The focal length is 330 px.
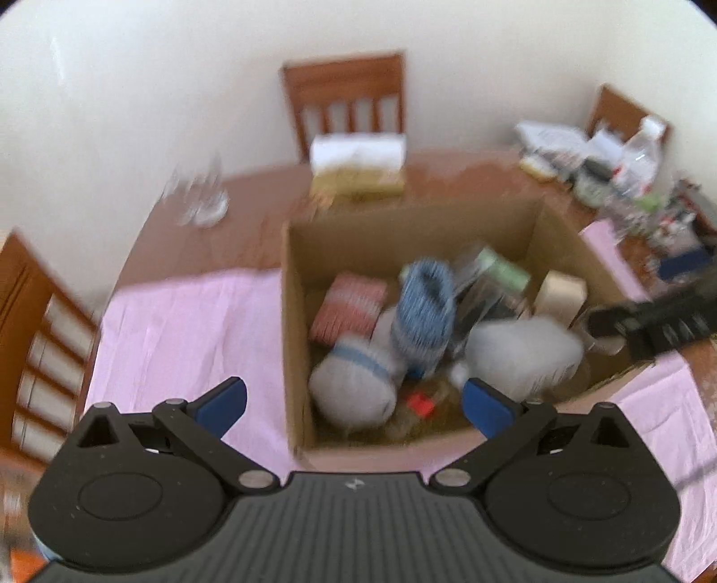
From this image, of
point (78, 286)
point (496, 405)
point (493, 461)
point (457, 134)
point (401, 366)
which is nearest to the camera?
point (493, 461)

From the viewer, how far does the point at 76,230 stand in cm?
110.8

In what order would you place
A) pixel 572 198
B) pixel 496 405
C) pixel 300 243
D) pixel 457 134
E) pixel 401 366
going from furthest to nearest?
pixel 457 134 > pixel 572 198 > pixel 300 243 > pixel 401 366 > pixel 496 405

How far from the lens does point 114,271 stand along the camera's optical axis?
1338mm

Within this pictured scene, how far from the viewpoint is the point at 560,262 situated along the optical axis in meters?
0.32

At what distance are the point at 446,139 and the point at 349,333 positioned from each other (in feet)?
3.60

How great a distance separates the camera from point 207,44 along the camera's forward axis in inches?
28.74

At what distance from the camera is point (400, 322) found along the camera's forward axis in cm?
25.2

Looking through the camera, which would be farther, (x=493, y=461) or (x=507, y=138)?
(x=507, y=138)

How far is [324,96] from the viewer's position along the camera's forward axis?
89.6cm

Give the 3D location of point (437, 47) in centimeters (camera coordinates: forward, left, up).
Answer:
(84.9, -27.4, 84.1)

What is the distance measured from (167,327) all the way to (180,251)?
155 millimetres

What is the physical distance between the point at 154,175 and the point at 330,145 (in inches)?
38.13

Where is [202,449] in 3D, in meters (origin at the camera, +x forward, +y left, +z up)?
(0.068, 0.036, -0.035)

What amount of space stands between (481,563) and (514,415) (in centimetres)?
6.6

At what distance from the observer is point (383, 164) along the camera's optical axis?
446 millimetres

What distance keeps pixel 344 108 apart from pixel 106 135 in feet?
2.87

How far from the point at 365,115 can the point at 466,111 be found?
38.8cm

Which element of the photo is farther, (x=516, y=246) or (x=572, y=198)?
(x=572, y=198)

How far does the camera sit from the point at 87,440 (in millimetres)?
63

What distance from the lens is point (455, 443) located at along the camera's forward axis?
0.18 m

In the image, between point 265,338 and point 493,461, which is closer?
point 493,461

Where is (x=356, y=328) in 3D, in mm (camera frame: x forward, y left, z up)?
(307, -1, -25)
